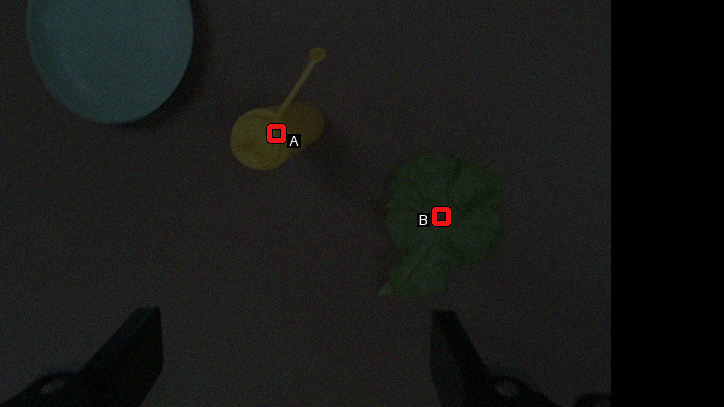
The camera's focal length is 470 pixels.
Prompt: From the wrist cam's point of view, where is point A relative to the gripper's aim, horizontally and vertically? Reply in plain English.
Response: 2.7 centimetres left and 5.4 centimetres up, roughly.

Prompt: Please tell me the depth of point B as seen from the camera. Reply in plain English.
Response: It's about 46.0 centimetres away.

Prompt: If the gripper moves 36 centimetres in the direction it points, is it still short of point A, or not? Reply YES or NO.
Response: NO

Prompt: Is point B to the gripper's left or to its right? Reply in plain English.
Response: Right, that's it.

